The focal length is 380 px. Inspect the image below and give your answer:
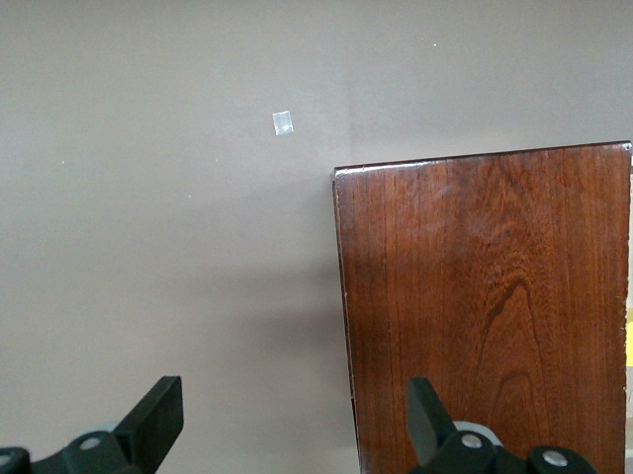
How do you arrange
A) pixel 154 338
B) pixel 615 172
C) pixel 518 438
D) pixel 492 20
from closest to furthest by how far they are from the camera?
pixel 615 172 → pixel 518 438 → pixel 492 20 → pixel 154 338

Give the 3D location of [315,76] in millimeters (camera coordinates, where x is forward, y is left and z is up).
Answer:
(513, 6, 222)

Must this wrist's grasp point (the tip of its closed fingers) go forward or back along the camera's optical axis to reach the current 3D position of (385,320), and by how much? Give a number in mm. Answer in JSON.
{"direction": "forward", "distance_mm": 183}

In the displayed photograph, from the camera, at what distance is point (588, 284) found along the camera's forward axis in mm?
343

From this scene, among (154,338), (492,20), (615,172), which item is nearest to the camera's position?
(615,172)

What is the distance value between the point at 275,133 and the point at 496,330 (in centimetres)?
36.4

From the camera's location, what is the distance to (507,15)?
1.644 feet

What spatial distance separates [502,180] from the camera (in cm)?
32.9

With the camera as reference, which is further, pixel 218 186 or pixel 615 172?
pixel 218 186

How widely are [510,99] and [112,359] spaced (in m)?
0.685

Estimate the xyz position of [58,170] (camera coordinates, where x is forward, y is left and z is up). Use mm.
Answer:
(531, 365, 100)

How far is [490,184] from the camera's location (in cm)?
33.0

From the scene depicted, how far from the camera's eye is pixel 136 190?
53.5 cm

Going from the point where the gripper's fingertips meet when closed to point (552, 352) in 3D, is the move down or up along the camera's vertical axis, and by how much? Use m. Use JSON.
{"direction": "down", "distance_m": 0.041}

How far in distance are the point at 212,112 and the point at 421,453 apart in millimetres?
495

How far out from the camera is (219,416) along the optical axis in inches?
23.03

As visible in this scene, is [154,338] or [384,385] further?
[154,338]

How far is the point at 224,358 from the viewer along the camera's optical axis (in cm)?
57.1

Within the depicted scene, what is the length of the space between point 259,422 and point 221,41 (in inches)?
21.70

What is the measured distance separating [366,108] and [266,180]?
0.168 m

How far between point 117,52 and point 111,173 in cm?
16.1

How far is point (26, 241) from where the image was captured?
0.546 metres

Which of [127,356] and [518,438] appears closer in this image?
[518,438]

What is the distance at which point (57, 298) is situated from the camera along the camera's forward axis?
0.558 metres

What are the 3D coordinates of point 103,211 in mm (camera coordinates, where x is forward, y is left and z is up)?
(540, 307, 42)

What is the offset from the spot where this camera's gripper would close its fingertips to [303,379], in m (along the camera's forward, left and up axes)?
(0.412, 0.014, -0.146)

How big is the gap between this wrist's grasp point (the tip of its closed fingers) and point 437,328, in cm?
22.0
